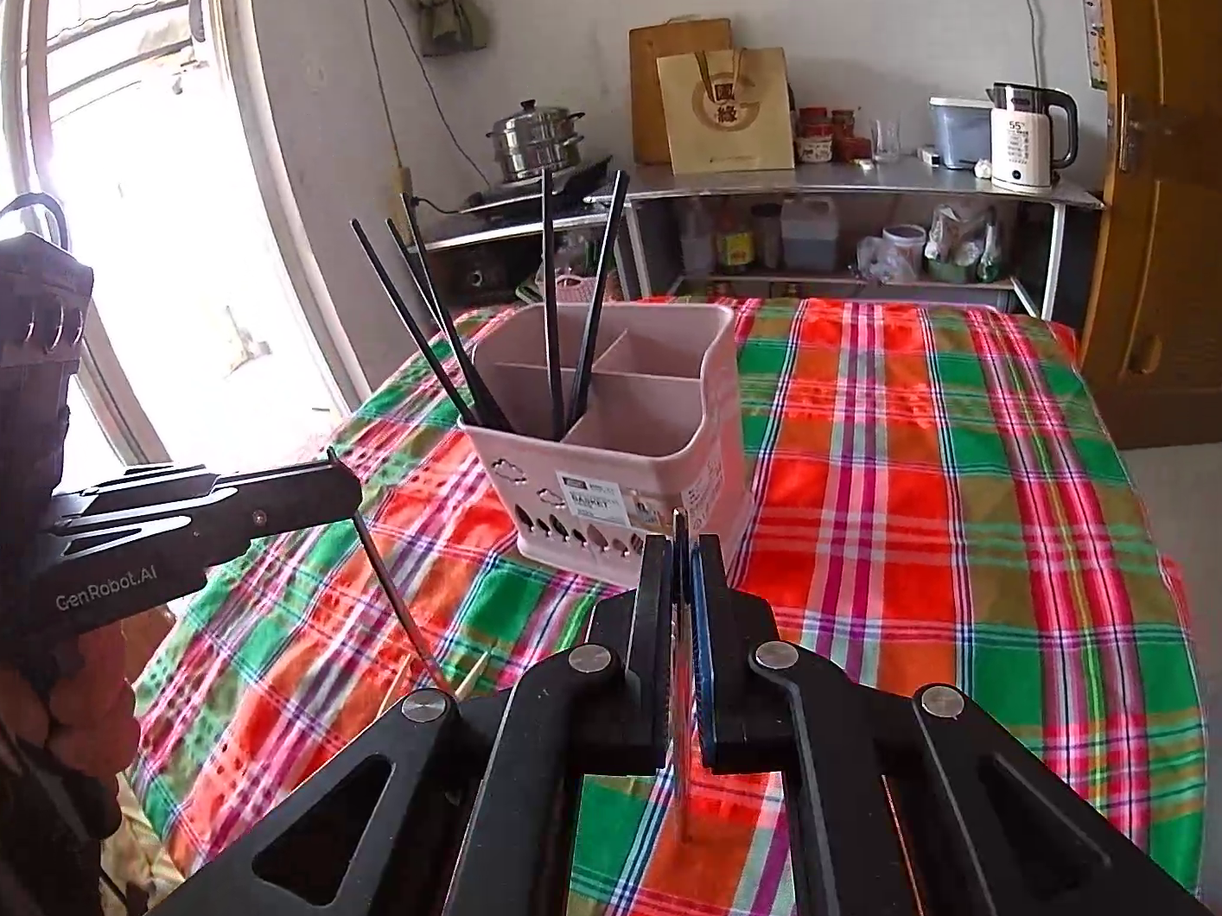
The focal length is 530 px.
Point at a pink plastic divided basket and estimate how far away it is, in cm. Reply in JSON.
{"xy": [657, 441], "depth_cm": 29.0}
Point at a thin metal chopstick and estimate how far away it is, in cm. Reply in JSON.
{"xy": [589, 355], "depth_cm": 27.5}
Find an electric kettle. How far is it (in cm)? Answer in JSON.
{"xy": [1021, 124], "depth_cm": 79.3}
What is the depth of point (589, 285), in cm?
130.9
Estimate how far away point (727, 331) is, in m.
0.27
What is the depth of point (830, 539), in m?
0.31
